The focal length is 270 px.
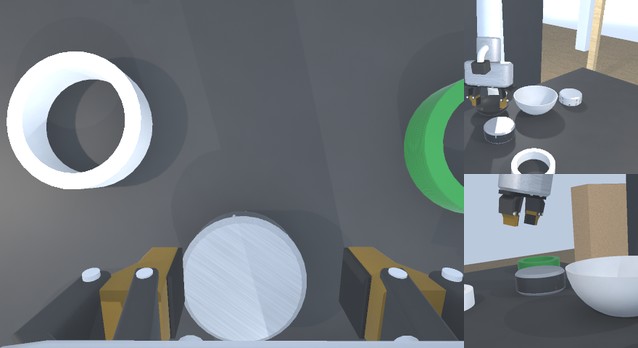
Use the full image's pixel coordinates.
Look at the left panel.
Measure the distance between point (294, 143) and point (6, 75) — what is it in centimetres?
24.0

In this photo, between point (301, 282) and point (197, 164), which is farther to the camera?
point (197, 164)

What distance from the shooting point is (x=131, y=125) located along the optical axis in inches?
7.58

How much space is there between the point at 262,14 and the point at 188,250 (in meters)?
0.186

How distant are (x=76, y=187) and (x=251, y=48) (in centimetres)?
16.7

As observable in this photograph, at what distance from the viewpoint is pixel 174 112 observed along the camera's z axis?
0.216 m

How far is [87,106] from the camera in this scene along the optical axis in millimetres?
219

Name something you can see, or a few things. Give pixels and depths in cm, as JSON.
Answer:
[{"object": "can", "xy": [243, 277], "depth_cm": 17.7}]

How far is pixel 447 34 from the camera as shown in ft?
0.676

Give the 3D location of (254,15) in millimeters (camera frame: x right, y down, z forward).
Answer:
(18, -125, 213)

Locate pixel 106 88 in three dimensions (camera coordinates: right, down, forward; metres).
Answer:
(-0.100, -0.069, 0.218)

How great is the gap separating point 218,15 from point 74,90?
0.130 m

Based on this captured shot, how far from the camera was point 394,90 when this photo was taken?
0.208m

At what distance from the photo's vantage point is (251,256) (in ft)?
0.581

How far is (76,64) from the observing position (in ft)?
0.639

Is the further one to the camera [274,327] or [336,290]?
[336,290]

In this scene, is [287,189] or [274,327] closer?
[274,327]

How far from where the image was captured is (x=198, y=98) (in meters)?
0.215
